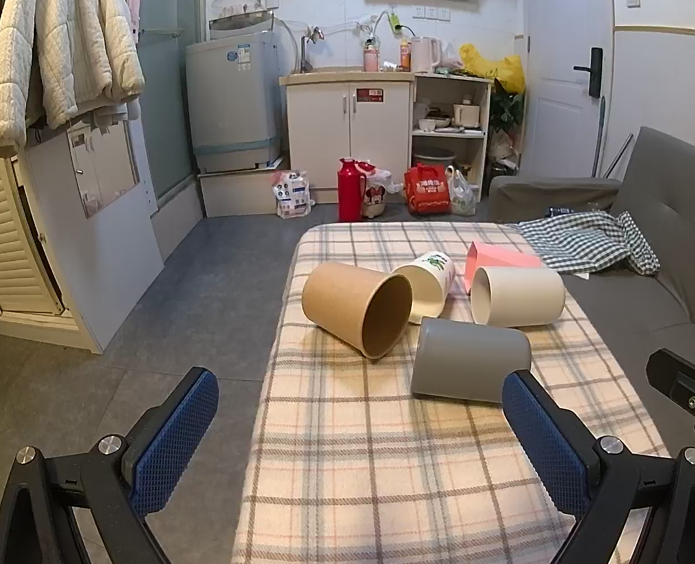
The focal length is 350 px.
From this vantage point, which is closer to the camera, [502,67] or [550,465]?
[550,465]

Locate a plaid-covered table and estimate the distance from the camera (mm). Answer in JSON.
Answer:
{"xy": [372, 479], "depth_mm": 239}

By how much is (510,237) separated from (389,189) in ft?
4.371

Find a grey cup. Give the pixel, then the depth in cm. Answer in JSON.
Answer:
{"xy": [471, 358], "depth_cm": 26.1}

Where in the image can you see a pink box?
(502, 260)

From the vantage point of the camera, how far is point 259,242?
1.711 m

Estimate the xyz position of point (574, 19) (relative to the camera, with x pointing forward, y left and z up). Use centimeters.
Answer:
(107.8, -114.3, 133.0)

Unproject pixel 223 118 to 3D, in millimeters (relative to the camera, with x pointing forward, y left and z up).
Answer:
(1688, 696, 901)

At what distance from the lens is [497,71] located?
5.557 feet

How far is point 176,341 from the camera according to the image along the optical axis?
3.619 feet

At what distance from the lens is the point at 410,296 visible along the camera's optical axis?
360mm

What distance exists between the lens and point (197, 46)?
4.722ft

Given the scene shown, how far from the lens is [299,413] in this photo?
295mm

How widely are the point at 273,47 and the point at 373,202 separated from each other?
1.138 metres

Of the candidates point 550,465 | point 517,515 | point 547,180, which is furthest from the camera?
point 547,180

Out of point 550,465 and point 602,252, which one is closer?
point 550,465

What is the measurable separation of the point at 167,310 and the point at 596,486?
142.9 centimetres

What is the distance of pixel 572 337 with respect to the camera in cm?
35.2

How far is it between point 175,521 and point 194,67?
200.9cm

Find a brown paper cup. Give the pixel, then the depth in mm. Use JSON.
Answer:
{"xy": [355, 307], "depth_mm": 312}

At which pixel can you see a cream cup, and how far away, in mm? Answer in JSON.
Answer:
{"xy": [519, 296], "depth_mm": 338}

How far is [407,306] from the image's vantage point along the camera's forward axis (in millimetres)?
369
